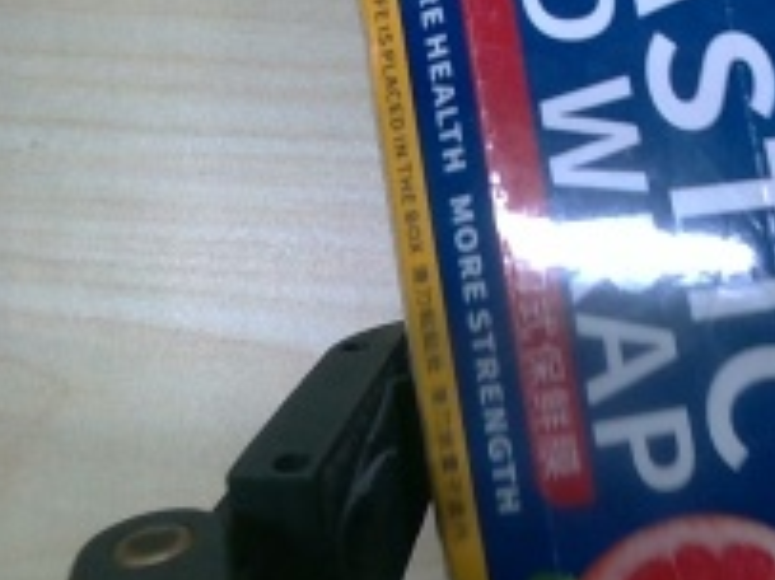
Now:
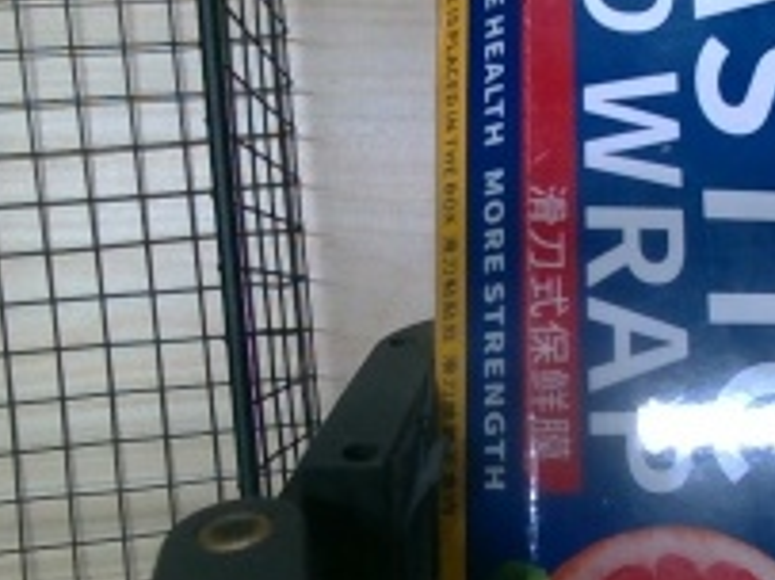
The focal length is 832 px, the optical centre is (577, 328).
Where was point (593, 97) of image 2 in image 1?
moved
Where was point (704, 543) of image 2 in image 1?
moved
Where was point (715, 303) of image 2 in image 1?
moved
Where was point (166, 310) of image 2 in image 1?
out of view
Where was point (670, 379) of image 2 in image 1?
moved
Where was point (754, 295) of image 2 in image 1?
moved
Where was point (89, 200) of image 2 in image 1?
out of view
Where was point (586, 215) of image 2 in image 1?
moved
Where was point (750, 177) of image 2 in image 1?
moved
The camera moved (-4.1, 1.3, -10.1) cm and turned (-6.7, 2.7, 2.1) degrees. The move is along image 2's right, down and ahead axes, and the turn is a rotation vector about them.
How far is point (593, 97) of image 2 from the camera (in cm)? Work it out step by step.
Same point in image 1: it moved, so can't triangulate
Depth ≈ 8.8 cm
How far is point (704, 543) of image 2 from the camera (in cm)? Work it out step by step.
Same point in image 1: it moved, so can't triangulate
Depth ≈ 8.0 cm
